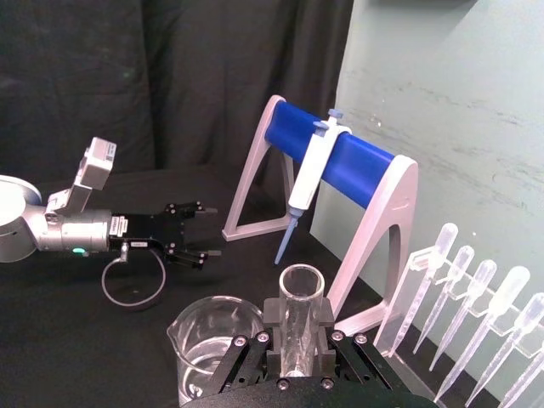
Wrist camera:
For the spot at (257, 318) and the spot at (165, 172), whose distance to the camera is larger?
The spot at (165, 172).

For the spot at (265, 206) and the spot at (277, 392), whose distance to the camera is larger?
The spot at (265, 206).

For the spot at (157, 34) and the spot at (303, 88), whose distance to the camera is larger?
The spot at (303, 88).

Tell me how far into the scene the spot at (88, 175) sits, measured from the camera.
13.6 inches.

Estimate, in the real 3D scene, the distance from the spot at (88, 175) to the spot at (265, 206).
18.8 inches.

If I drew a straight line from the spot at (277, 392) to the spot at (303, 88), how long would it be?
34.1 inches.

